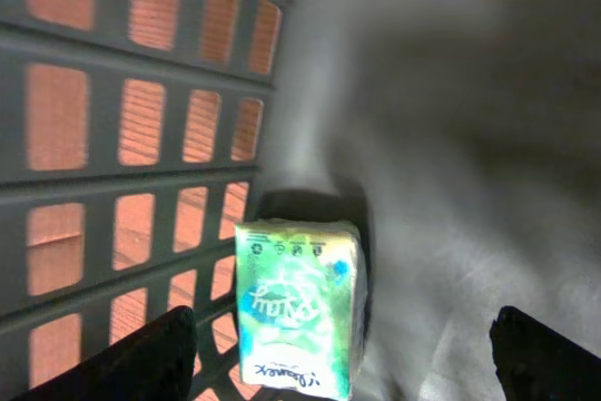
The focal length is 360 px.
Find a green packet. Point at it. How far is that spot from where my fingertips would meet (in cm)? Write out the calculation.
Where the fingertips would meet: pixel (337, 329), depth ~ 9.5 cm
Green packet: pixel (302, 290), depth ~ 14.6 cm
Forward = object depth - fingertip depth = 14.6 - 9.5 = 5.1 cm
Right of the fingertips ~ -1.5 cm
Down from the fingertips ~ 0.2 cm
Total distance = sqrt(forward**2 + right**2 + down**2) = sqrt(5.1**2 + (-1.5)**2 + 0.2**2) = 5.3 cm
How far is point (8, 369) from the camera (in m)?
0.100
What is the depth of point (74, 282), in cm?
10.7
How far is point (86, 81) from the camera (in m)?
0.092
